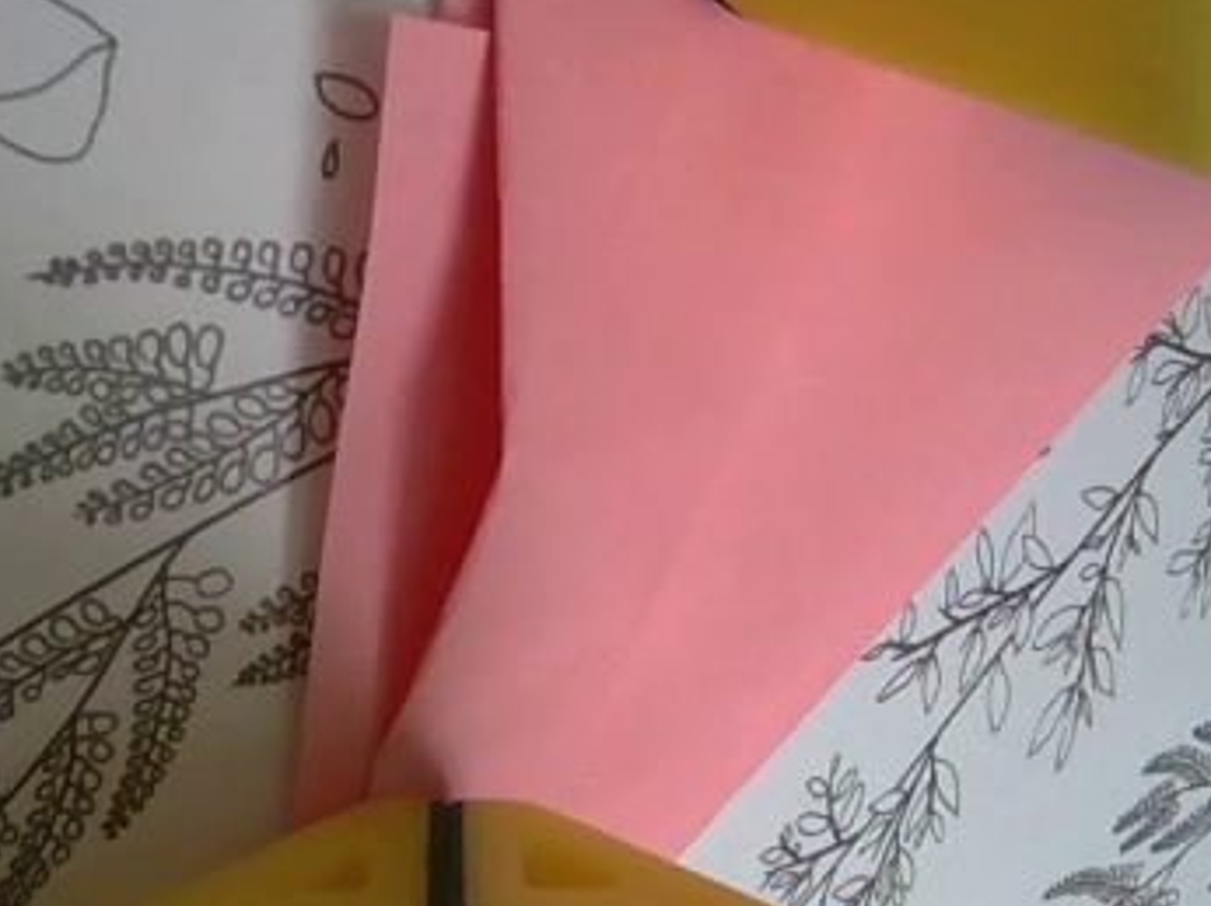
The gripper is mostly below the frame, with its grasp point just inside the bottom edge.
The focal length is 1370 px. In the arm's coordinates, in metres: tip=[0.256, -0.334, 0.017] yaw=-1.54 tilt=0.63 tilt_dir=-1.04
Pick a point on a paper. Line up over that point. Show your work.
Paper: at (813, 288)
Where the gripper would land: (421, 849)
Gap right in the picture ≈ 0.033 m
Gap up in the picture ≈ 0.038 m
Picture right, in the arm's axes = (cos(yaw), sin(yaw)) = (cos(-1.54), sin(-1.54)) = (0.031, -1.000)
Picture up, in the arm's axes = (-sin(yaw), cos(yaw)) = (1.000, 0.031)
Move = gap right · picture right + gap up · picture up = 0.033 · (0.031, -1.000) + 0.038 · (1.000, 0.031) = (0.039, -0.032) m
New position = tip + move = (0.256, -0.334) + (0.039, -0.032) = (0.295, -0.366) m
Distance to move = √(0.039² + (-0.032)²) = 0.050 m
Lined up already (within 0.02 m)? 0.050 ≥ 0.02, so no
